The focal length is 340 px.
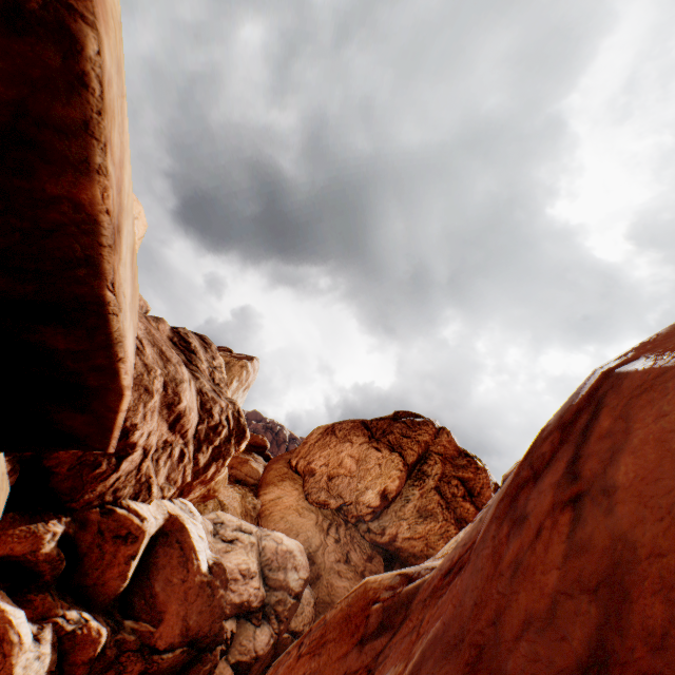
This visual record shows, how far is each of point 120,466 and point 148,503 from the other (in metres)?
2.70

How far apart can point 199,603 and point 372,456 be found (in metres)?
22.0

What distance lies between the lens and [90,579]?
13062mm

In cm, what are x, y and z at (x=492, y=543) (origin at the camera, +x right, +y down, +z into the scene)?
(175, 233, 382)

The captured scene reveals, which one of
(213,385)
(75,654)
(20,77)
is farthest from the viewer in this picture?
(213,385)

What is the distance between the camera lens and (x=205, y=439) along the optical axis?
20.7m

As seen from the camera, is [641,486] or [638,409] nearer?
[641,486]

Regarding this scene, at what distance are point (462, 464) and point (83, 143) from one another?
37141 millimetres

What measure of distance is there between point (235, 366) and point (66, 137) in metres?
41.2

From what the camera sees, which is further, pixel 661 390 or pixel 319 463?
pixel 319 463

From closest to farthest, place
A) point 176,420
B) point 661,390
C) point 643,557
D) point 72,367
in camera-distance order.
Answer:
1. point 72,367
2. point 643,557
3. point 661,390
4. point 176,420

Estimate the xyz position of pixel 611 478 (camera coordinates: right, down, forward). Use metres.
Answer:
(1.89, 0.97, 2.33)

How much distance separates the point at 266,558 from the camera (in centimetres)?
2698

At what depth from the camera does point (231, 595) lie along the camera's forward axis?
23578mm

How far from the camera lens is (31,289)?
1090 mm

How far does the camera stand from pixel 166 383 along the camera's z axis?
1759 cm

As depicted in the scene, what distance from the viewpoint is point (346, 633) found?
262 inches

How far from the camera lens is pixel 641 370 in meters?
2.71

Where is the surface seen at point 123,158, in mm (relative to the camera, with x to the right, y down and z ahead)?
(-813, -681, 1285)

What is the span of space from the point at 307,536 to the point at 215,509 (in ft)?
31.2

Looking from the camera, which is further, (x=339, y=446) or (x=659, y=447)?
(x=339, y=446)

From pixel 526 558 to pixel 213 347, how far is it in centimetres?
2725

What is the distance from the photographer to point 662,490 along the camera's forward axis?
187 centimetres
